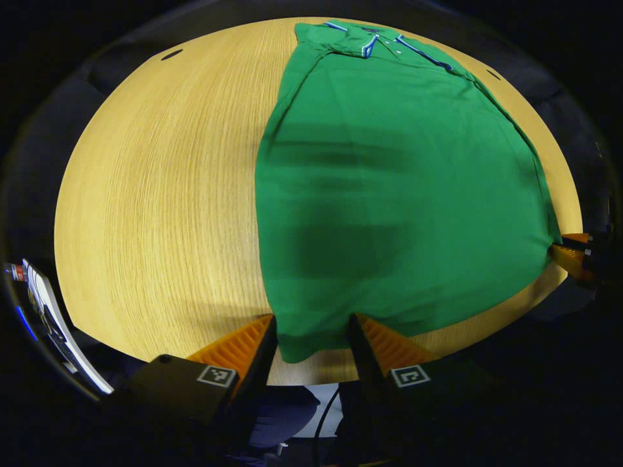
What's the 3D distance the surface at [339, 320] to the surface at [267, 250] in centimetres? roughly 7.1 centimetres
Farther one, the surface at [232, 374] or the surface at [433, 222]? The more distant is the surface at [433, 222].
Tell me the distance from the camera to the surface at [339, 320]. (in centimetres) 12.6 centimetres.
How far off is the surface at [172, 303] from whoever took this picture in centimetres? Maybe 12.4 centimetres.
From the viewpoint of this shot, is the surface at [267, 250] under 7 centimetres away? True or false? False
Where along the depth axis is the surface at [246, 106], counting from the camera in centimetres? Its depth is about 14.2 centimetres.
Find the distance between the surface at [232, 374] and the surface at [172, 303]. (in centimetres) Somewhere around 9.7 centimetres.
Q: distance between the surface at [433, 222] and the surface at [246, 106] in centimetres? Just about 18.7 centimetres.
